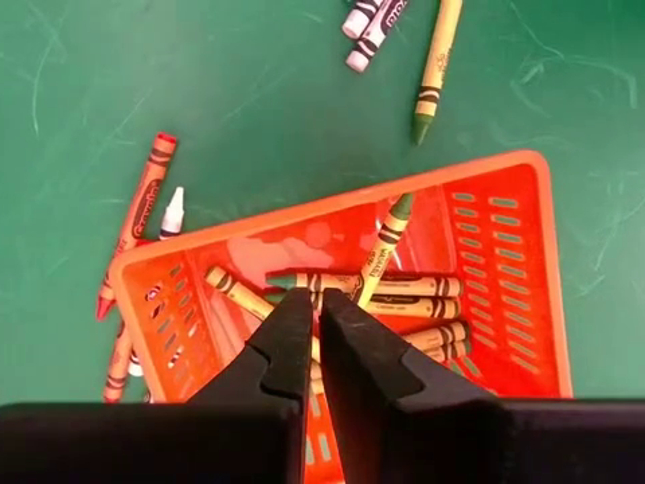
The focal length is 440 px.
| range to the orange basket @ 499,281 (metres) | 0.191 |
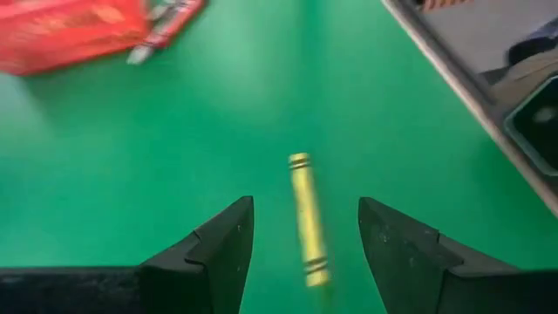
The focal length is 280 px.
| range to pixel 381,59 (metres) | 0.225 |
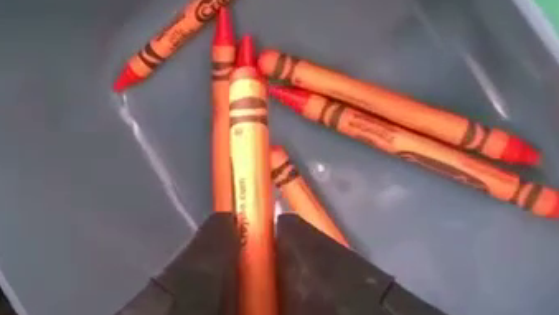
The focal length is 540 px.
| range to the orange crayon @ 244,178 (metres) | 0.104 |
